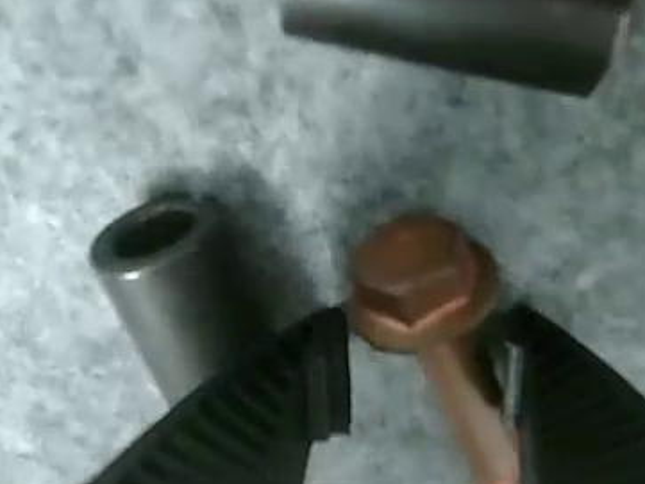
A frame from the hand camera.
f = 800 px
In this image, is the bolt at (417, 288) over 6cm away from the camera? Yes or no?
yes
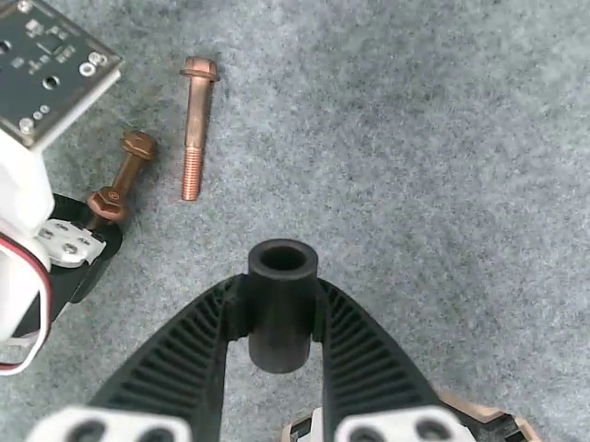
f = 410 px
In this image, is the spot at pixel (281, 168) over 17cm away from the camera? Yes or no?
yes
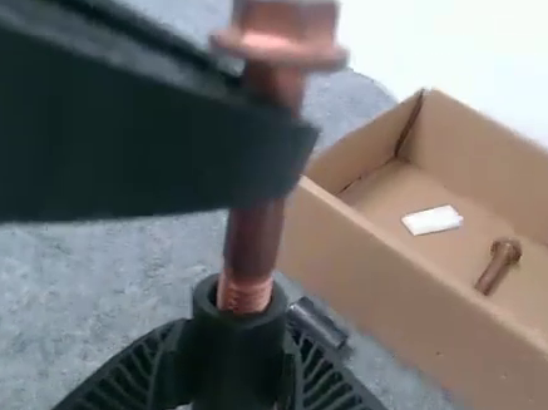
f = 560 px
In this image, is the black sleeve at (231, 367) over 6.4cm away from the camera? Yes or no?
yes
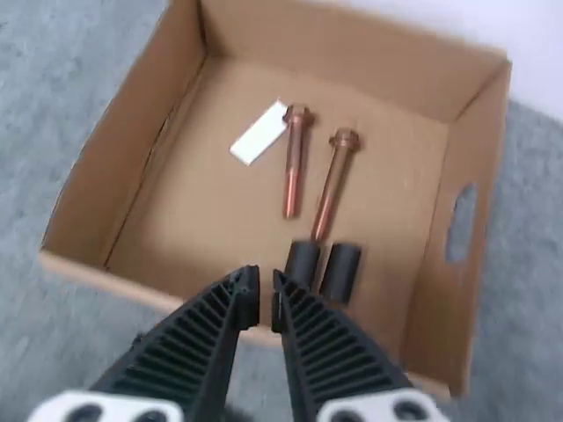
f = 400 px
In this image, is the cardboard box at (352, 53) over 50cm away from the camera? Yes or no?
no
